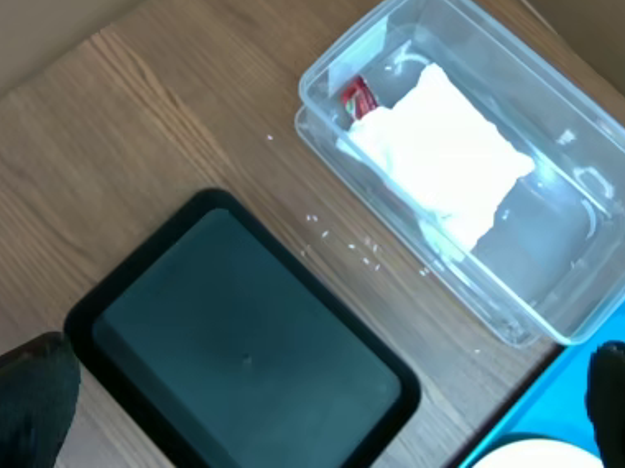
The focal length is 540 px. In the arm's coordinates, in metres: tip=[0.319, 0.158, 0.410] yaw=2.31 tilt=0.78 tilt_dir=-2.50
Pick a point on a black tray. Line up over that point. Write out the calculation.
Black tray: pixel (247, 370)
Spot straight below the gripper: (287, 353)
Offset right in the picture ≈ -0.035 m
Offset up in the picture ≈ -0.015 m
Picture right, in the arm's axes = (cos(yaw), sin(yaw)) = (cos(2.31), sin(2.31)) = (-0.674, 0.739)
Picture up, in the arm's axes = (-sin(yaw), cos(yaw)) = (-0.739, -0.674)
Move = offset right × picture right + offset up × picture up = -0.035 × (-0.674, 0.739) + (-0.015) × (-0.739, -0.674) = (0.035, -0.016) m
Goal = tip + move = (0.319, 0.158) + (0.035, -0.016) = (0.354, 0.142) m
Distance to move = √(0.035² + (-0.016)²) = 0.038 m
Already lined up (within 0.02 m)? 0.038 ≥ 0.02, so no
